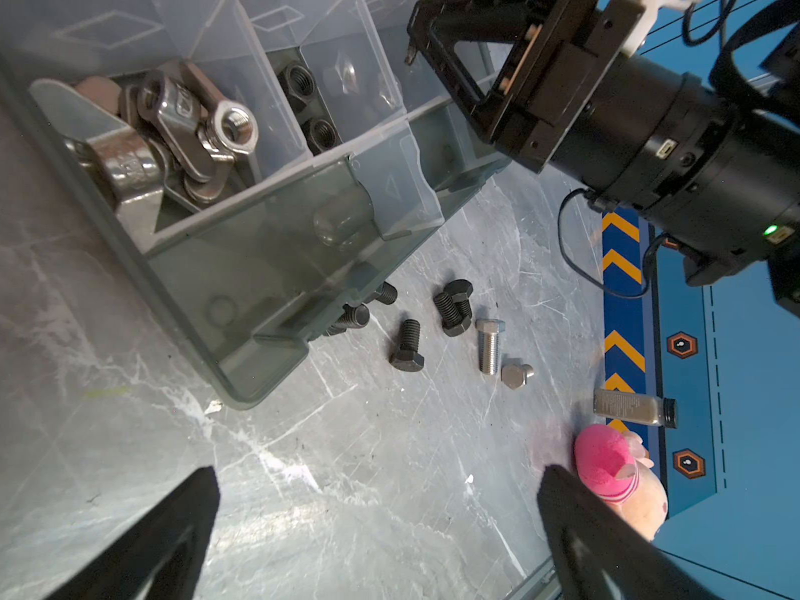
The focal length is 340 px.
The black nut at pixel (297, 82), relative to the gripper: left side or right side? left
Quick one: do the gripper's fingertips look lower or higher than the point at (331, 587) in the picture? Higher
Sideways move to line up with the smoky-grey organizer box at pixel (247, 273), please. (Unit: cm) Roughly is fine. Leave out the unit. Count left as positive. +7
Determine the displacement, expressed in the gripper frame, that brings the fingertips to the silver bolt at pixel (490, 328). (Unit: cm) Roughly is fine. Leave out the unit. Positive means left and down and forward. -11, +8, +21
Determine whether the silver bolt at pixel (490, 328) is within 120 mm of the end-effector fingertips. No
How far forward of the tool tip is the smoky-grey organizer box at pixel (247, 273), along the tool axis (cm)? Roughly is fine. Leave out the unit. 10
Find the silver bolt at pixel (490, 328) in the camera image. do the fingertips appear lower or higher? Lower
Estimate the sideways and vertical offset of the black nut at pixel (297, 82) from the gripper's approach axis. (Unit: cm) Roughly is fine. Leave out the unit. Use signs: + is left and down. +5, -10
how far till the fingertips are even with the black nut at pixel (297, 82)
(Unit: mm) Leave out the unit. 167
